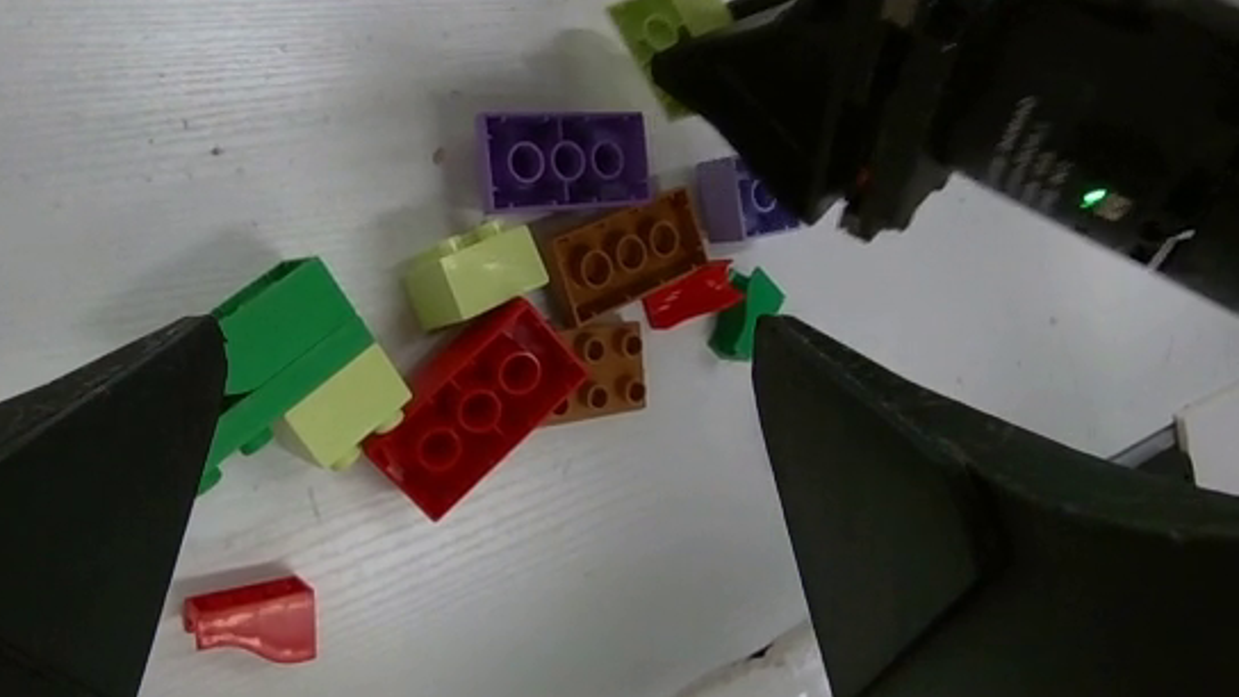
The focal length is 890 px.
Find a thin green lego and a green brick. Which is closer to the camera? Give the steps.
Thin green lego: at (734, 326), depth ≈ 33.8 cm
Green brick: at (472, 272), depth ≈ 25.9 cm
Comparison: 25.9 < 33.8
Closer: green brick
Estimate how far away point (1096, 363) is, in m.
0.490
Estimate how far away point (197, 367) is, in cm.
14.2
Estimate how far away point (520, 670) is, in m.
0.293
